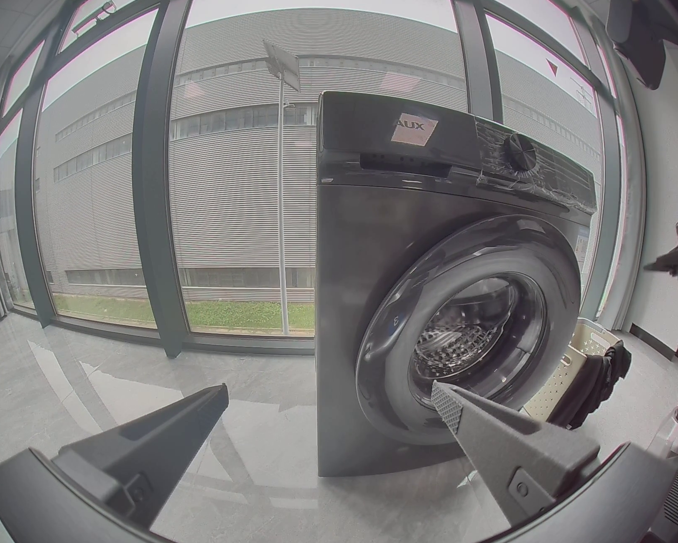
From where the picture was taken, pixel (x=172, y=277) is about 86 centimetres away.
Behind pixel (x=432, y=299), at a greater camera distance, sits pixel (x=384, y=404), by 4 centimetres.
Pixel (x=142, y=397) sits 59 centimetres from the camera.
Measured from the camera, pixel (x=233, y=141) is 77 centimetres away.
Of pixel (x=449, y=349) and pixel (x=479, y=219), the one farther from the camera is pixel (x=449, y=349).
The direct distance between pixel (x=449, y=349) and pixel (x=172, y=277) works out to 113 centimetres.
